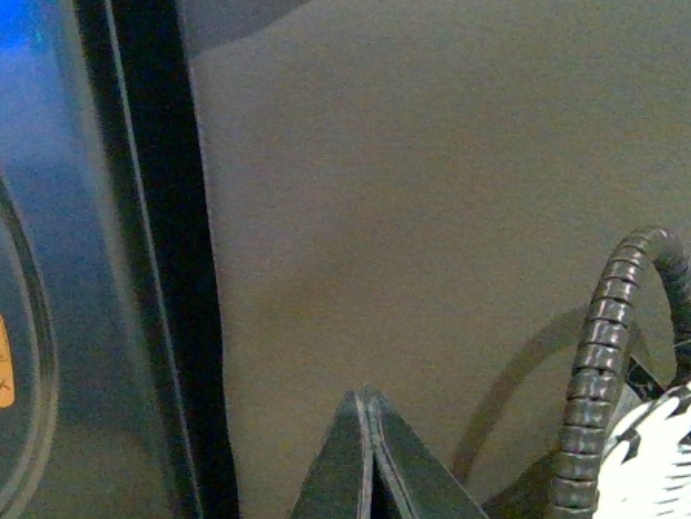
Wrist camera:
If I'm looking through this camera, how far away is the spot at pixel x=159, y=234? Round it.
11 inches or so.

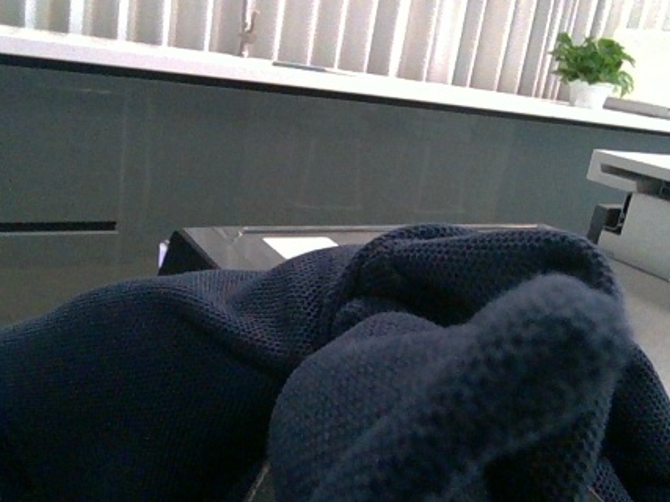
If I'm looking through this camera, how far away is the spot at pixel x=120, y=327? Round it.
4 inches or so.

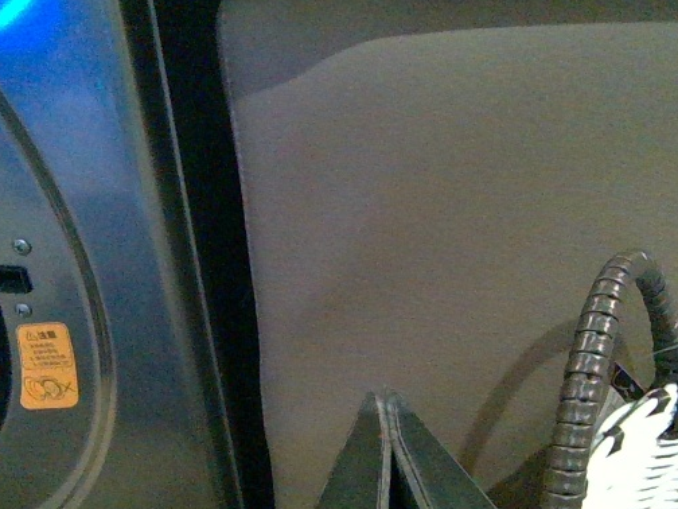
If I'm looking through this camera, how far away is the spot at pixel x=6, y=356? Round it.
12 inches or so.

